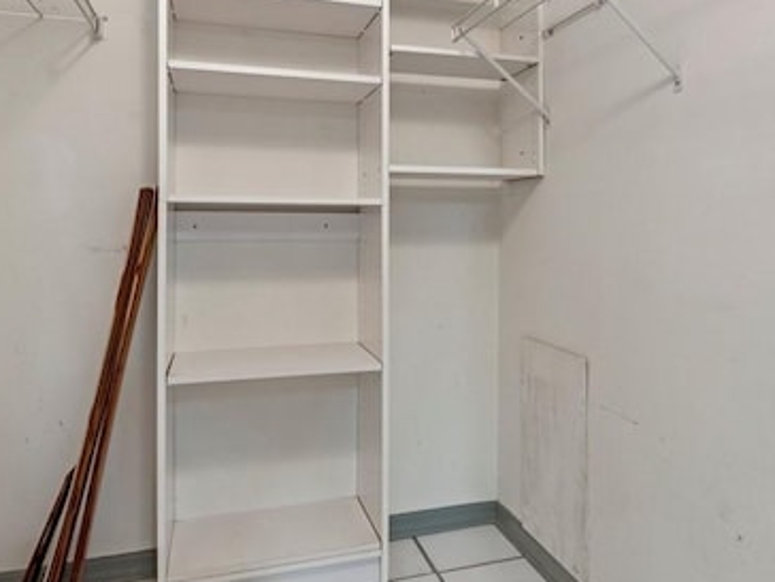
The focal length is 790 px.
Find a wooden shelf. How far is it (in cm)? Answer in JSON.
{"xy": [271, 363], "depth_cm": 204.3}
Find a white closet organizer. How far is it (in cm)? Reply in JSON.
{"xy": [273, 224], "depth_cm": 223.8}
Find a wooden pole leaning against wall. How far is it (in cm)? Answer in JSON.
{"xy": [101, 401], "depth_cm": 198.1}
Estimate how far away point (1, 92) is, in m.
2.018
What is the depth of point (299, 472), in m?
2.283
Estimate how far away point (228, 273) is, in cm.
220.0
